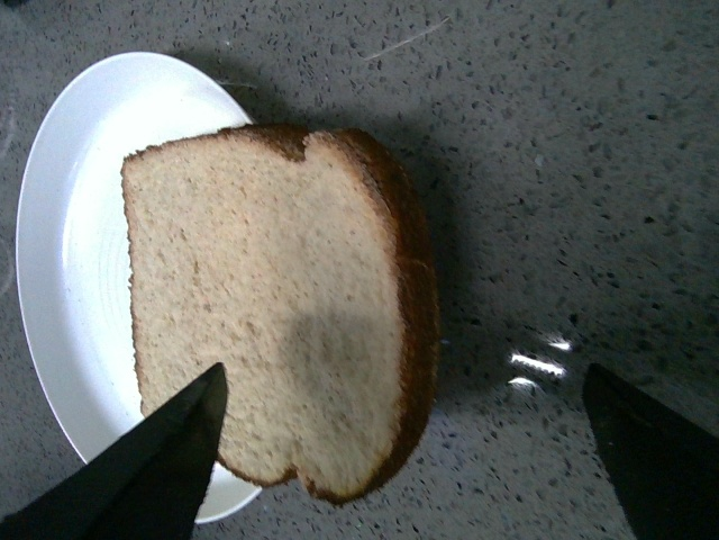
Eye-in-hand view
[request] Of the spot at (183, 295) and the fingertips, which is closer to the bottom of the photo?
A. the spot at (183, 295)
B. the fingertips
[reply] B
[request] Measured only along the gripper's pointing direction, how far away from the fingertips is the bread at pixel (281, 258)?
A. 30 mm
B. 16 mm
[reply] A
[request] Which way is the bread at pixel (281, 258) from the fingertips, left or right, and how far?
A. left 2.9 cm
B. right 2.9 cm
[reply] A
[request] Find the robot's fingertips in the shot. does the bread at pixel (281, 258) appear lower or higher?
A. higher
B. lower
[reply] A
